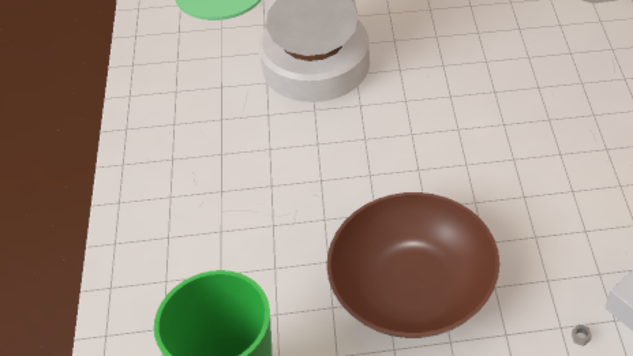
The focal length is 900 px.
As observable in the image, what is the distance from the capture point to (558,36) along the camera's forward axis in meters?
0.86

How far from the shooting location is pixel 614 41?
2.787 feet

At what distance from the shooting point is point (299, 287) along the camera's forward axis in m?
0.70

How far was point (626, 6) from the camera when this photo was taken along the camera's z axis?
881 mm

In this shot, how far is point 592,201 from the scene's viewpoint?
73.0 centimetres

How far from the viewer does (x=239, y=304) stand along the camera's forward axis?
0.60 m

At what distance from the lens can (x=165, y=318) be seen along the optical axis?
22.60 inches

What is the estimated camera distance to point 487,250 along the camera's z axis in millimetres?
678
